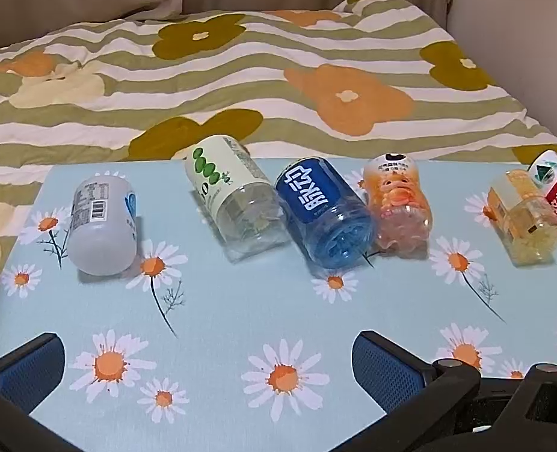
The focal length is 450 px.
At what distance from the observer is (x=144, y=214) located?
1.413ft

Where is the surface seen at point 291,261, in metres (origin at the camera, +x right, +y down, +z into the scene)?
(0.012, 0.032, 0.401)

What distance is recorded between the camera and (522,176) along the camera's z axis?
1.371 feet

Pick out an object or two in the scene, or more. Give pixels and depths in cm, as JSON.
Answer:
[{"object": "flowered bedspread", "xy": [278, 83], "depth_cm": 90.9}, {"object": "daisy-print table", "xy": [248, 317], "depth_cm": 35.6}]

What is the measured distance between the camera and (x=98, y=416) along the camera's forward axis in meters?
0.284

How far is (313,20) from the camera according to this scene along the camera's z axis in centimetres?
129.3

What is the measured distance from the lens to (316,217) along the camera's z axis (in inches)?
14.58

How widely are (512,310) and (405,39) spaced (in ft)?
3.379

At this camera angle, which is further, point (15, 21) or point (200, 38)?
point (15, 21)

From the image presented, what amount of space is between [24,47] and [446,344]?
1.394 meters

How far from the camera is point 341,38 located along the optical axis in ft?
3.940

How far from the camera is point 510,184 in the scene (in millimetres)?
419

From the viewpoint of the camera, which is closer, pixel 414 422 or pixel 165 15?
pixel 414 422

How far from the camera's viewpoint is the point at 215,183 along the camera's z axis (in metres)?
0.390

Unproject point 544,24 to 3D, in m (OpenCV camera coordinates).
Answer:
(0.734, -0.528, 0.960)

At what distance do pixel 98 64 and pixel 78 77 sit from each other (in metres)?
0.077

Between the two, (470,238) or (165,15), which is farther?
(165,15)

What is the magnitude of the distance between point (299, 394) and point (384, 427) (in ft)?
0.830
